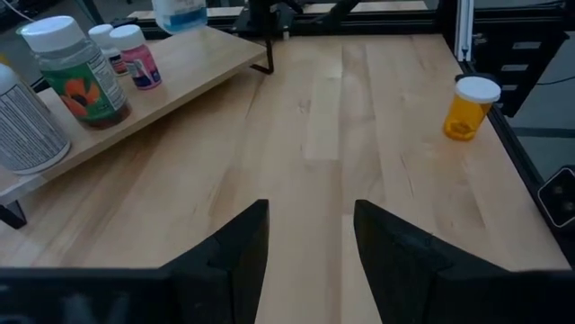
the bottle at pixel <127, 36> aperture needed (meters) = 0.035
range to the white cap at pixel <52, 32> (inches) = 10.9
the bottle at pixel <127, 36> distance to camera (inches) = 14.2
